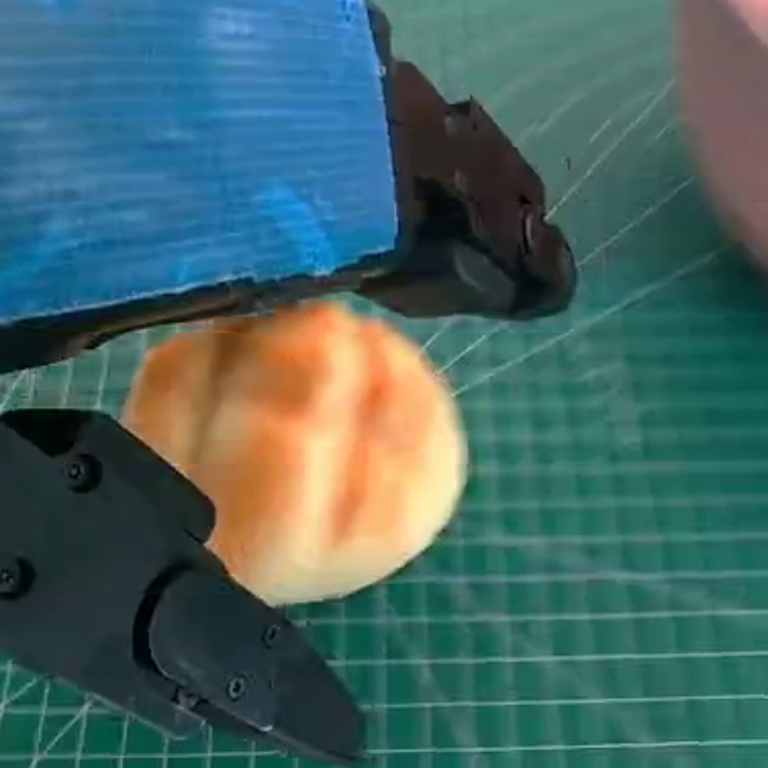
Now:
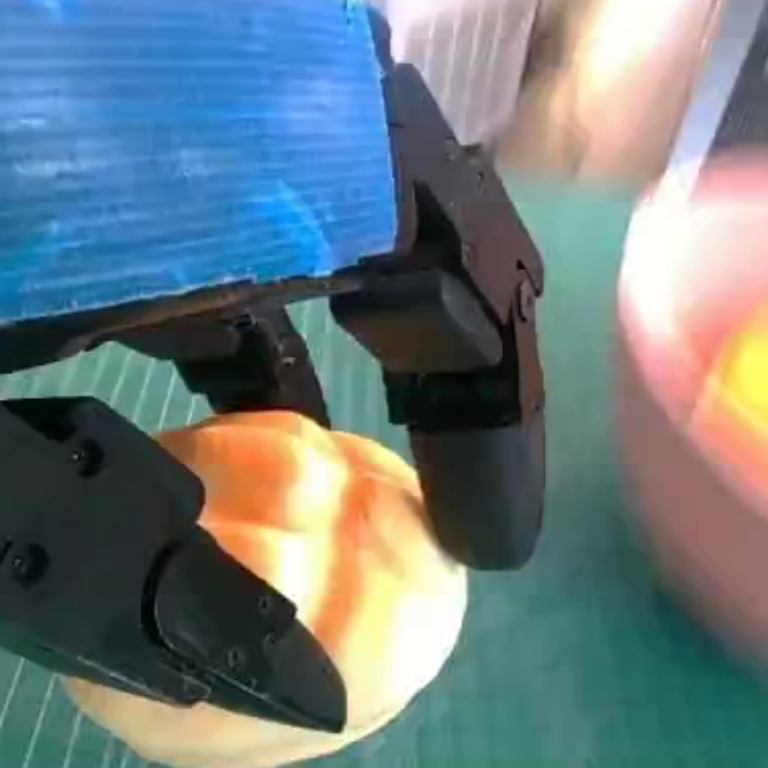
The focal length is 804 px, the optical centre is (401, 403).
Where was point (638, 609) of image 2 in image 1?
[706, 271]
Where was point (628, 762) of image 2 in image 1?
[688, 419]
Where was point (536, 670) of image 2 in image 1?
[593, 337]
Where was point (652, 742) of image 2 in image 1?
[715, 399]
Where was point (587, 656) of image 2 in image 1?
[648, 320]
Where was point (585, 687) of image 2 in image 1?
[645, 350]
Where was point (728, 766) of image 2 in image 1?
out of view
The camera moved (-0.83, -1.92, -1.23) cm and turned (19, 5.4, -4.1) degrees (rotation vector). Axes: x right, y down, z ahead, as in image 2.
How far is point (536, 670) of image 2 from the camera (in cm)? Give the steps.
In image 1: (593, 337)
Lens distortion: small
With the camera's turn undone = (593, 337) rotated by (-19, -5.4, 4.1) degrees = (513, 618)
Disparity in y = 618 - 670 = -52 px
Pixels from centre = 618 - 403 = 215 px
Depth = (focal length * move down - pixels from centre * move ahead) / disparity = (804 * (-1.92) - 215 * (-1.23)) / (-52) = (-1543.68 - (-264.45)) / (-52) = -1279.23 / (-52) = 24.6 cm
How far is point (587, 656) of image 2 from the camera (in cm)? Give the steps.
In image 1: (648, 320)
Lens distortion: small
With the camera's turn undone = (648, 320) rotated by (-19, -5.4, 4.1) degrees = (567, 604)
Disparity in y = 604 - 656 = -52 px
Pixels from centre = 604 - 403 = 201 px
Depth = (focal length * move down - pixels from centre * move ahead) / disparity = (804 * (-1.92) - 201 * (-1.23)) / (-52) = (-1543.68 - (-247.23)) / (-52) = -1296.45 / (-52) = 24.9 cm
